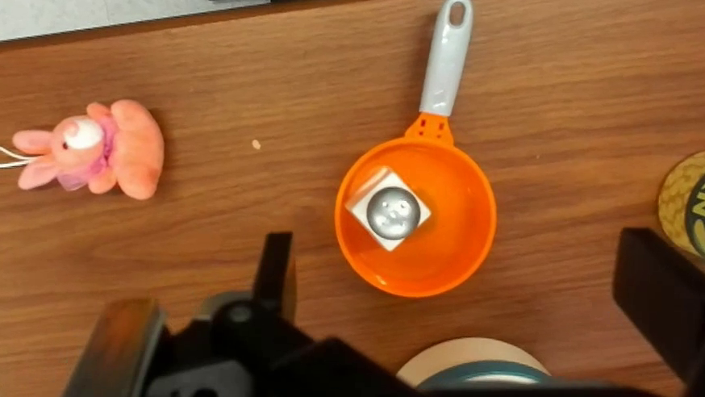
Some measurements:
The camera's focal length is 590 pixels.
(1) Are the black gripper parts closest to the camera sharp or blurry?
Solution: Blurry
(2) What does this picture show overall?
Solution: A robot gripper's view down onto a wood-grain surface with an orange toy-like pan holding a white shaker with a silver top, a pink plush rabbit to the left, and a few partly visible items at the edges.
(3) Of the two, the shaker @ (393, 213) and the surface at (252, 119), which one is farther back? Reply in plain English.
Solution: The surface at (252, 119) is further.
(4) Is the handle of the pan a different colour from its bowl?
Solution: Yes, it is
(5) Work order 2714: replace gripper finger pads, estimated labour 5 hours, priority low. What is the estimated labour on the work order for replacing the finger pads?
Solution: 5 hours
